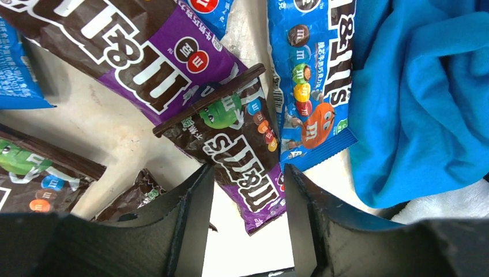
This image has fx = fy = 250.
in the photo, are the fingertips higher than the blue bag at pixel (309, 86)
Nope.

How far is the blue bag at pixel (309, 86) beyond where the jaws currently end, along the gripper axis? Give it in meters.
0.029 meters.

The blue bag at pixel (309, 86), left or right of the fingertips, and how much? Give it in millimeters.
33 millimeters to the right.

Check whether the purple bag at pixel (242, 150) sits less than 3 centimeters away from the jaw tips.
Yep.

